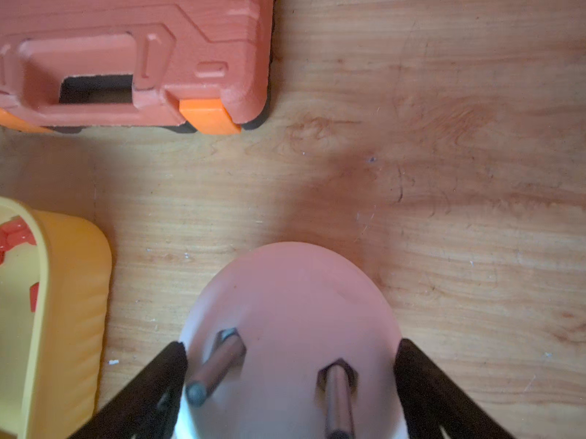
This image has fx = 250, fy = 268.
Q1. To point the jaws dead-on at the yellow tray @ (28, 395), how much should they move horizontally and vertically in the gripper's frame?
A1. Correction is 17.1 cm left and 8.2 cm down.

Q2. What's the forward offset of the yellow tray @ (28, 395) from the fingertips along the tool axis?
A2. About 3.0 cm.

